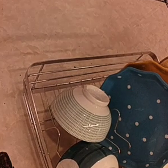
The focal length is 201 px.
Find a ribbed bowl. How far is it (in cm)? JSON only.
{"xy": [81, 112], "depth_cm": 29.4}
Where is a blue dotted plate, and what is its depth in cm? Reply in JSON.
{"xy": [148, 121], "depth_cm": 33.5}
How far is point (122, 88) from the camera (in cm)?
37.1
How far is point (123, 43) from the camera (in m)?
0.583
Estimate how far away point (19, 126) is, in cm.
33.7
